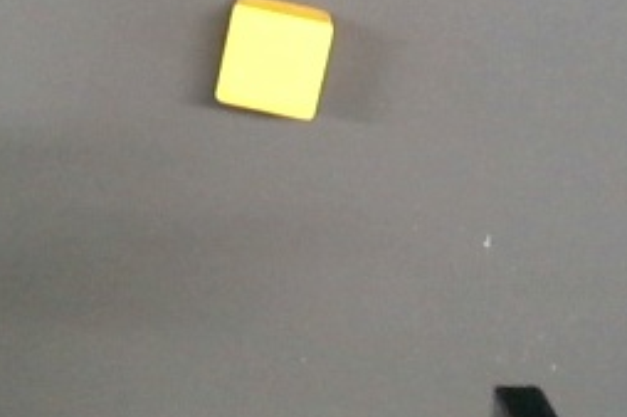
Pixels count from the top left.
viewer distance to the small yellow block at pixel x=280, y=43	47.3 centimeters
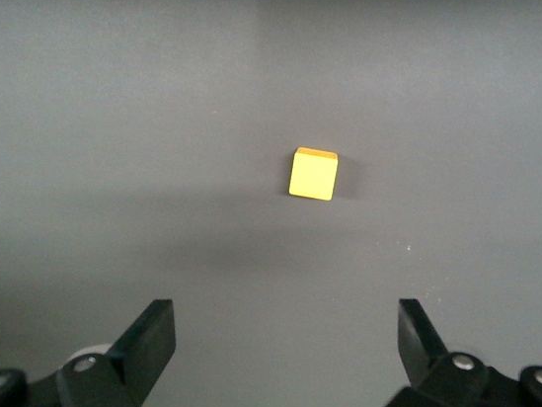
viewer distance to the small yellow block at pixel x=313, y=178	44.5 centimeters
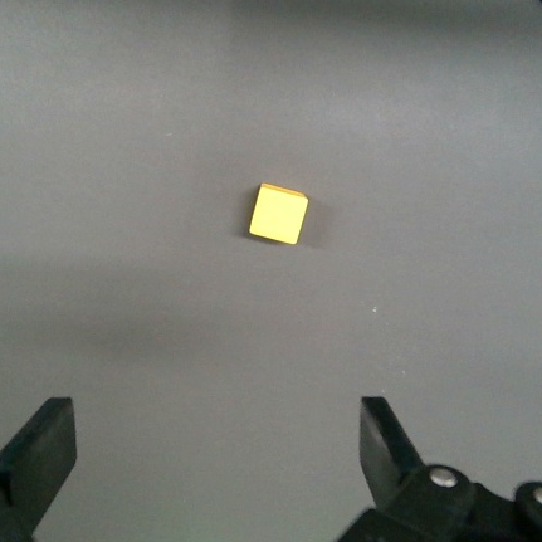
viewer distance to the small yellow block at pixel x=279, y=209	50.1 centimeters
